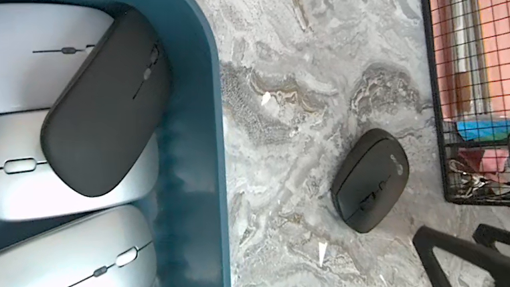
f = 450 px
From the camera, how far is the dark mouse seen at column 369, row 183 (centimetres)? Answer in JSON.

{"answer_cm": 38.8}

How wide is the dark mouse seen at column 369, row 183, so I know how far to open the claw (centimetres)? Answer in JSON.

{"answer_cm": 6.0}

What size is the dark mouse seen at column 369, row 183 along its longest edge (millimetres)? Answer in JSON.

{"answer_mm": 85}

